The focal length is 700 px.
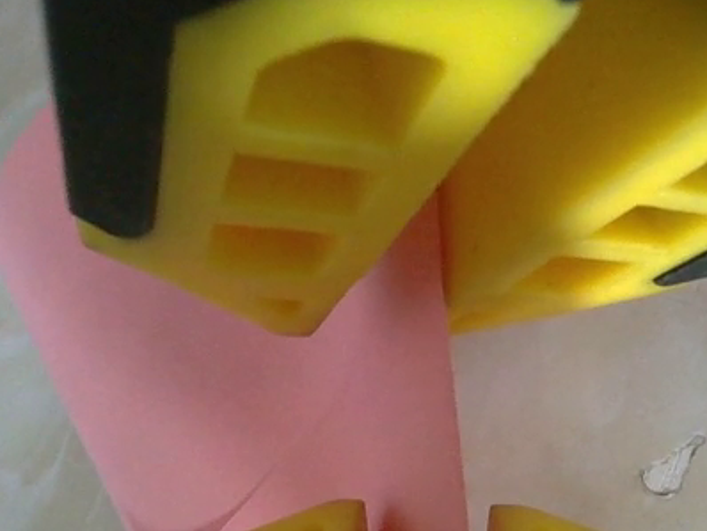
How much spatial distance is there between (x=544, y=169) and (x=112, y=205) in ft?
0.114

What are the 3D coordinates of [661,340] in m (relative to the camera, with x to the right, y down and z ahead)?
(0.053, 0.013, 0.116)

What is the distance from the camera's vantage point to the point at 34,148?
7.61 inches

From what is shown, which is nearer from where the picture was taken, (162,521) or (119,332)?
(162,521)

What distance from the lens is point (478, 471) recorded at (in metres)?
0.119

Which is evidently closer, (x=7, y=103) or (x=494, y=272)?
(x=494, y=272)

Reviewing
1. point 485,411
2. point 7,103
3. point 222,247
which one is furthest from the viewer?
point 7,103

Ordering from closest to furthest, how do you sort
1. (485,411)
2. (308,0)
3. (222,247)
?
1. (308,0)
2. (222,247)
3. (485,411)

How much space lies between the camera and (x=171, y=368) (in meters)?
0.149

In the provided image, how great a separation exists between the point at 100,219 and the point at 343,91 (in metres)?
0.021

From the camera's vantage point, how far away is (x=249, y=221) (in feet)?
0.179

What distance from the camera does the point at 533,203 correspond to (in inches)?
2.40

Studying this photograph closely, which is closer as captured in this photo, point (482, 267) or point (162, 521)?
point (482, 267)

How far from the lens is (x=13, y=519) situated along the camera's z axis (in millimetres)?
152

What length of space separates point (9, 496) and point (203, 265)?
0.397 ft

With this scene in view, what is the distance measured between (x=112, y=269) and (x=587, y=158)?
13.4 cm

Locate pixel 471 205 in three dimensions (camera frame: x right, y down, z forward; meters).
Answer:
(0.012, -0.006, 0.073)

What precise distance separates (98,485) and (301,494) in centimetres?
4.7

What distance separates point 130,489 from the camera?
14.3cm

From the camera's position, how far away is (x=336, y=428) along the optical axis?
12.5 cm

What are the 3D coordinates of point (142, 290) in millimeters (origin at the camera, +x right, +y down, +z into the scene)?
(-47, 6, 161)

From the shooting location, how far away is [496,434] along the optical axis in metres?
0.120
